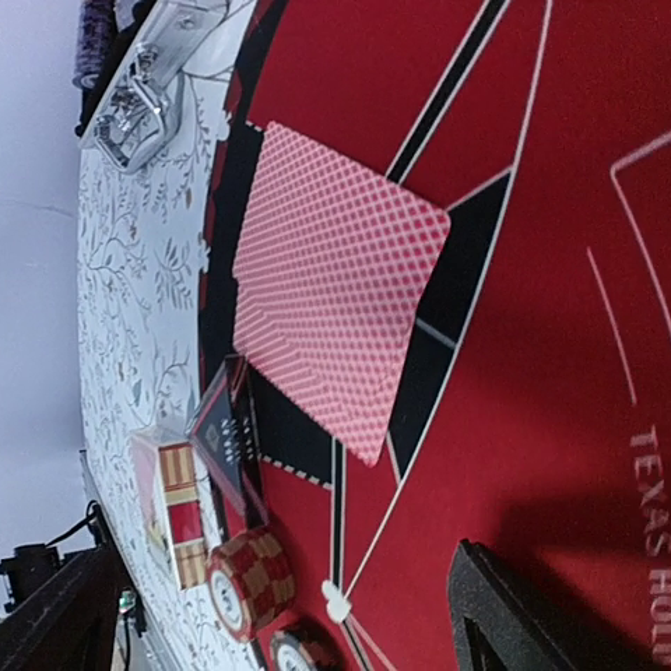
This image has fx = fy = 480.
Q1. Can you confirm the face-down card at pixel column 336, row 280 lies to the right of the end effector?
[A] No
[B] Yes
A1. [B] Yes

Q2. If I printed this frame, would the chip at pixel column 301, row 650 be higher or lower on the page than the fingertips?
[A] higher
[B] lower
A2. [B] lower

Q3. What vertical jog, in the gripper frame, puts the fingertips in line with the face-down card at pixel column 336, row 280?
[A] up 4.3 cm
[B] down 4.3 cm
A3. [A] up 4.3 cm

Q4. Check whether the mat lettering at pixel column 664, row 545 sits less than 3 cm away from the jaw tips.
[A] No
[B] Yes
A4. [A] No

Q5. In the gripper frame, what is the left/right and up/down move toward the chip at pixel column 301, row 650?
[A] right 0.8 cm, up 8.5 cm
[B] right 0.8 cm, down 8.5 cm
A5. [B] right 0.8 cm, down 8.5 cm

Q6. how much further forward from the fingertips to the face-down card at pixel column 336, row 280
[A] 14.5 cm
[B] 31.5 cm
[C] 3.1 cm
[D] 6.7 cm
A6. [D] 6.7 cm

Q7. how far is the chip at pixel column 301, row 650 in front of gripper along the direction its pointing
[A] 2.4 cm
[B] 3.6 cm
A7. [A] 2.4 cm

